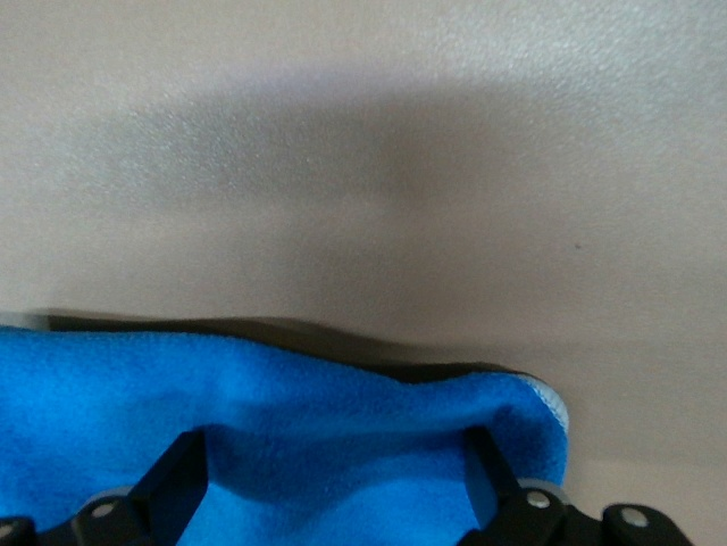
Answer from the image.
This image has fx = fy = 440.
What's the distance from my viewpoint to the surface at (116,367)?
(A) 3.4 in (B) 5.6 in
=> (B)
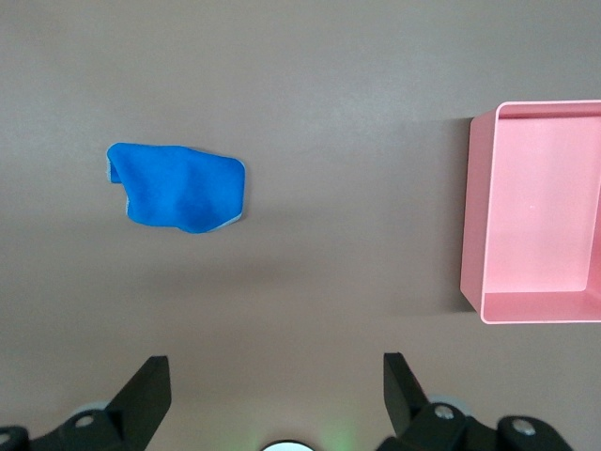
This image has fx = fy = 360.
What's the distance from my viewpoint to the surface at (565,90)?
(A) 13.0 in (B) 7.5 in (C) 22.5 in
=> (C)
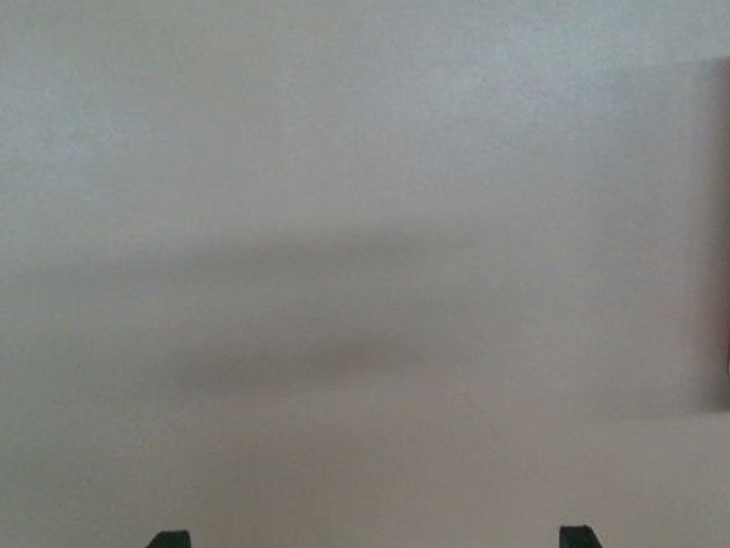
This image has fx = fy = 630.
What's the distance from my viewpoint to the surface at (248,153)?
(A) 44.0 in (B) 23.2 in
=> (B)
